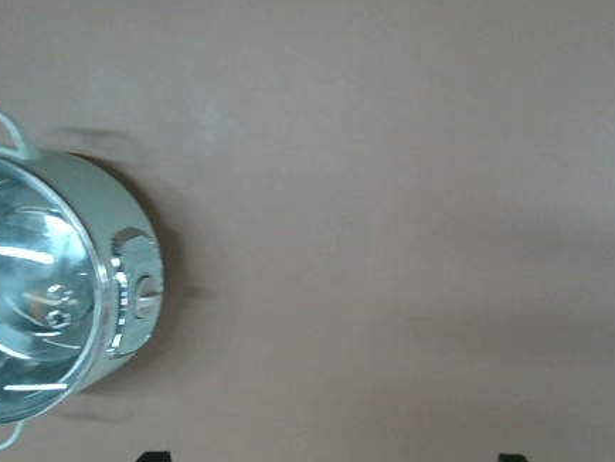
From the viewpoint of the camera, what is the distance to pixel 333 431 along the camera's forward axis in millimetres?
603

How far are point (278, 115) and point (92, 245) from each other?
223mm

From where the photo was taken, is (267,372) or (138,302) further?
(267,372)

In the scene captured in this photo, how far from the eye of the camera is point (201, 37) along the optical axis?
585mm

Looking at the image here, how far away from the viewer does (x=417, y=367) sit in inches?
22.95

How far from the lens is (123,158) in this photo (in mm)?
608

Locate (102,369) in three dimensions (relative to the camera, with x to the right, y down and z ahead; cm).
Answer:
(-18.8, 12.9, 52.2)

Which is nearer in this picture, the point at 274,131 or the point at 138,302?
the point at 138,302

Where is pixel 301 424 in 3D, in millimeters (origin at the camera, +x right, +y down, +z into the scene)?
(-7, 218, 607)

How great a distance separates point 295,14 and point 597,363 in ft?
1.58

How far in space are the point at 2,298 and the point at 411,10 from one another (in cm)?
48.5

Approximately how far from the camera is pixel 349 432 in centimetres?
60.0

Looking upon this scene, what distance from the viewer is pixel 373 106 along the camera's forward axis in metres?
0.57

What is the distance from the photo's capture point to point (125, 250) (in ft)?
1.67

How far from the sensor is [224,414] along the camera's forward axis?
2.030 ft

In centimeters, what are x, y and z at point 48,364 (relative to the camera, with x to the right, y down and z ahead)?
(-25.0, 13.1, 55.4)

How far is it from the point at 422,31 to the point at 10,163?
0.39 metres

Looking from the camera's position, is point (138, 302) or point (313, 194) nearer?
point (138, 302)

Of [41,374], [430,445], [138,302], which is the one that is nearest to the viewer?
[138,302]

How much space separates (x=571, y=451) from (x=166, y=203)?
1.711 ft

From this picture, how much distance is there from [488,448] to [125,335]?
0.40 metres

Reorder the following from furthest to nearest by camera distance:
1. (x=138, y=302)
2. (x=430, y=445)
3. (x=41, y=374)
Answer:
1. (x=430, y=445)
2. (x=41, y=374)
3. (x=138, y=302)

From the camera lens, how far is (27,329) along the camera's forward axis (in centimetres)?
56.2
